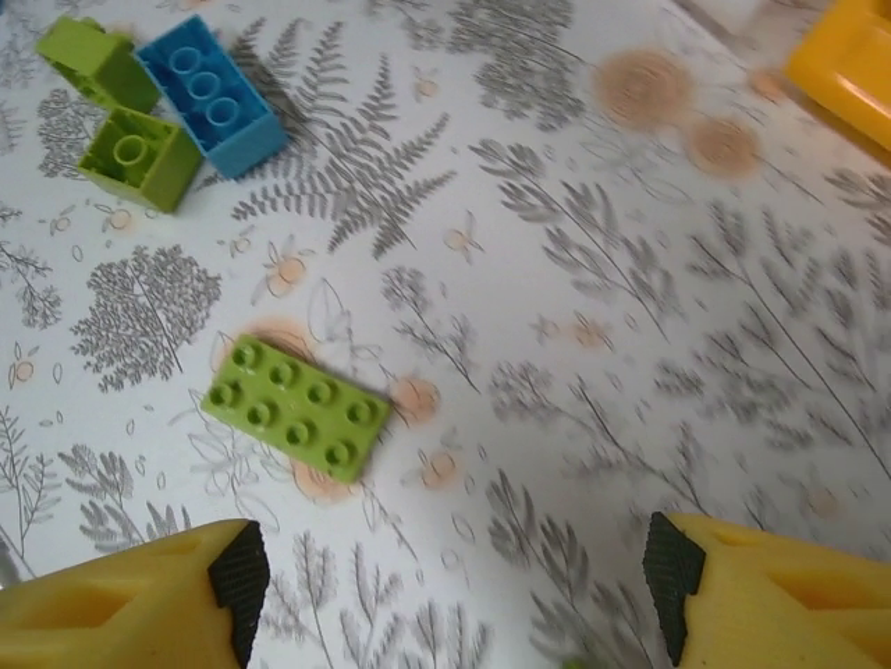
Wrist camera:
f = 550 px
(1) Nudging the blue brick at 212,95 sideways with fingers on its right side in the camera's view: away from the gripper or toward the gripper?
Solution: away from the gripper
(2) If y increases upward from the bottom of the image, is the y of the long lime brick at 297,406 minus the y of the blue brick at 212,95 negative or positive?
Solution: negative
